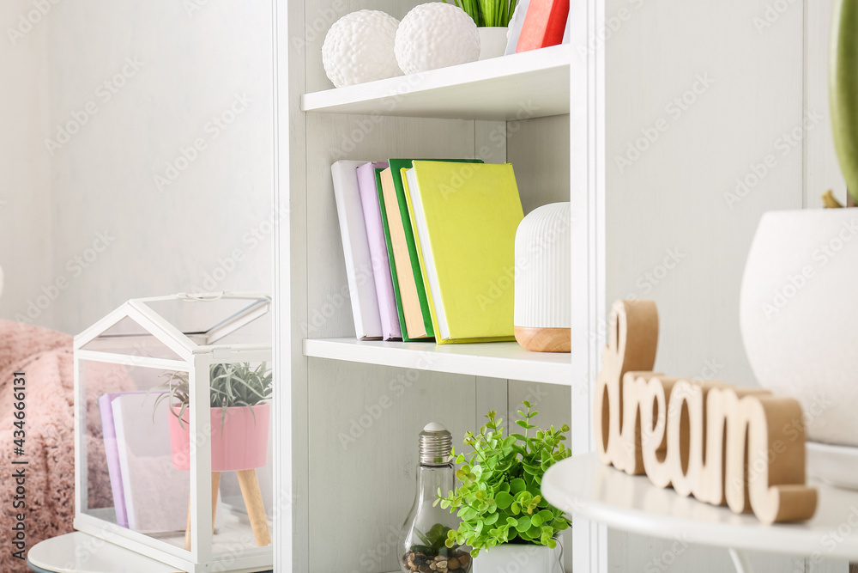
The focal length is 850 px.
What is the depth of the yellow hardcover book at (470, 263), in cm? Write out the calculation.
Opposite edges: (458, 162), (486, 342)
Actual size ~ 25.3 cm
Size in the image = sqrt((486 - 458)**2 + (342 - 162)**2) = 182 px
Distance = focal length * actual size / size in the image = 850 * 25.3 / 182 = 118.2 cm
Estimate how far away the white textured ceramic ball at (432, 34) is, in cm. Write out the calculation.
Opposite edges: (394, 41), (480, 41)
Actual size ~ 11.2 cm
Size in the image = 480 - 394 = 86 px
Distance = focal length * actual size / size in the image = 850 * 11.2 / 86 = 110.7 cm
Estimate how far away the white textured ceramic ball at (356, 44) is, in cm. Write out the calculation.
Opposite edges: (321, 49), (394, 49)
Actual size ~ 10.3 cm
Size in the image = 394 - 321 = 73 px
Distance = focal length * actual size / size in the image = 850 * 10.3 / 73 = 119.9 cm
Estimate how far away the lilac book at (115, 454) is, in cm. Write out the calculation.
Opposite edges: (126, 392), (118, 524)
Actual size ~ 25.4 cm
Size in the image = sqrt((126 - 118)**2 + (524 - 392)**2) = 132 px
Distance = focal length * actual size / size in the image = 850 * 25.4 / 132 = 163.6 cm
